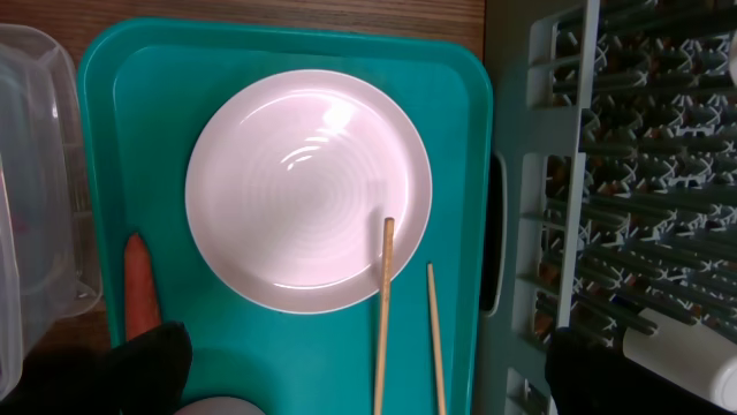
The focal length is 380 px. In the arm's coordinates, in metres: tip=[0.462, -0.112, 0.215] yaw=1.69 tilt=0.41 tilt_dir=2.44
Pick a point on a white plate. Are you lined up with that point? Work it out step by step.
White plate: at (311, 166)
Going straight down, the gripper lands at: (285, 205)
Gap right in the picture ~ 0.021 m
Gap up in the picture ~ 0.030 m
Picture right, in the arm's axes = (cos(yaw), sin(yaw)) = (cos(1.69), sin(1.69)) = (-0.119, 0.993)
Picture up, in the arm's axes = (-sin(yaw), cos(yaw)) = (-0.993, -0.119)
Move = gap right * picture right + gap up * picture up = 0.021 * (-0.119, 0.993) + 0.030 * (-0.993, -0.119) = (-0.032, 0.017) m
Goal = tip + move = (0.462, -0.112) + (-0.032, 0.017) = (0.430, -0.095) m
Length of the move = sqrt((-0.032)**2 + 0.017**2) = 0.036 m
Lined up (within 0.02 m)? 0.036 >= 0.02, so no
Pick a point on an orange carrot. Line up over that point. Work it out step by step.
Orange carrot: at (142, 304)
Going straight down, the gripper lands at: (285, 205)
Gap right in the picture ~ -0.103 m
Gap up in the picture ~ -0.065 m
Picture right, in the arm's axes = (cos(yaw), sin(yaw)) = (cos(1.69), sin(1.69)) = (-0.119, 0.993)
Picture up, in the arm's axes = (-sin(yaw), cos(yaw)) = (-0.993, -0.119)
Move = gap right * picture right + gap up * picture up = -0.103 * (-0.119, 0.993) + (-0.065) * (-0.993, -0.119) = (0.077, -0.095) m
Goal = tip + move = (0.462, -0.112) + (0.077, -0.095) = (0.539, -0.207) m
Length of the move = sqrt(0.077**2 + (-0.095)**2) = 0.122 m
Lined up already (within 0.02 m)? 0.122 >= 0.02, so no
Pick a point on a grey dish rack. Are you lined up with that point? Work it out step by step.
Grey dish rack: at (615, 91)
Going straight down, the gripper lands at: (285, 205)
Gap right in the picture ~ 0.315 m
Gap up in the picture ~ 0.100 m
Picture right, in the arm's axes = (cos(yaw), sin(yaw)) = (cos(1.69), sin(1.69)) = (-0.119, 0.993)
Picture up, in the arm's axes = (-sin(yaw), cos(yaw)) = (-0.993, -0.119)
Move = gap right * picture right + gap up * picture up = 0.315 * (-0.119, 0.993) + 0.100 * (-0.993, -0.119) = (-0.137, 0.301) m
Goal = tip + move = (0.462, -0.112) + (-0.137, 0.301) = (0.325, 0.189) m
Length of the move = sqrt((-0.137)**2 + 0.301**2) = 0.331 m
Lined up (within 0.02 m)? 0.331 >= 0.02, so no
